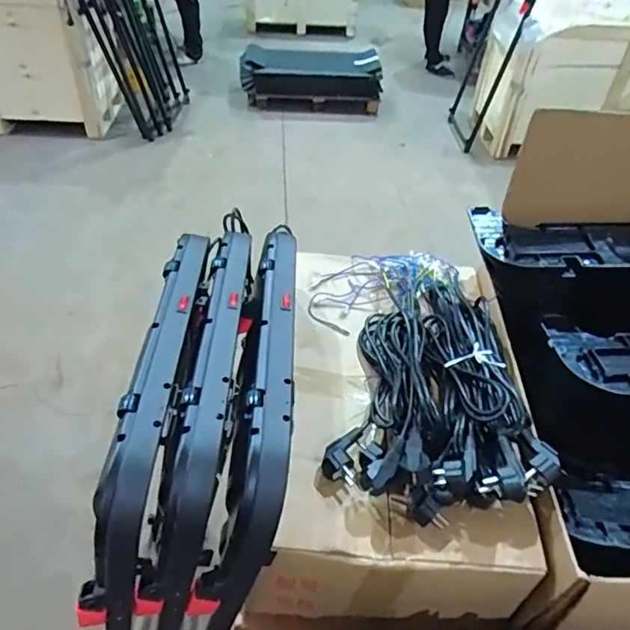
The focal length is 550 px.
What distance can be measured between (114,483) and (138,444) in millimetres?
42

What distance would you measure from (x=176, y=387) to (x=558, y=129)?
676 mm

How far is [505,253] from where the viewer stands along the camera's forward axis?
82.6 centimetres

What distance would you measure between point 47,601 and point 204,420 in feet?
3.818

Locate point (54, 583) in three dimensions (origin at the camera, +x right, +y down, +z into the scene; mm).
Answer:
(-667, 688, 1398)

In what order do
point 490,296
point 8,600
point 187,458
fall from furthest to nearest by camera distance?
1. point 8,600
2. point 490,296
3. point 187,458

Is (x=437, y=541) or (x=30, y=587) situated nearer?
(x=437, y=541)

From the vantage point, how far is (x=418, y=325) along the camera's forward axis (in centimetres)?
78.8

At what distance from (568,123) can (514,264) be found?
0.228 metres

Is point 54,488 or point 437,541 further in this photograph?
point 54,488

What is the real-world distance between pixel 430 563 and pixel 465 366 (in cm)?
25.1

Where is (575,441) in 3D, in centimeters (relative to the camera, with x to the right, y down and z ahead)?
(36.1, 17.5, 75.6)

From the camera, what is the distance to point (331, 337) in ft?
2.801

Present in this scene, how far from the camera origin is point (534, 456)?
0.633m

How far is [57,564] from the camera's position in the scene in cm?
143.3

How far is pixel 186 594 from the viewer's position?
63.3cm

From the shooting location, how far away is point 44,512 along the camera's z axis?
155.3 cm

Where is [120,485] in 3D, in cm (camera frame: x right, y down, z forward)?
(-19.2, 16.9, 53.8)

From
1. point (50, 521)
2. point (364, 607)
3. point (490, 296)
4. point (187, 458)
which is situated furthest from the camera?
point (50, 521)

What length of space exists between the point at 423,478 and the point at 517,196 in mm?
529

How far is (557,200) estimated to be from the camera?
920mm

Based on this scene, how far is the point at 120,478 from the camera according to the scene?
1.768 ft

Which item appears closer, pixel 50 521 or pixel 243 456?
pixel 243 456
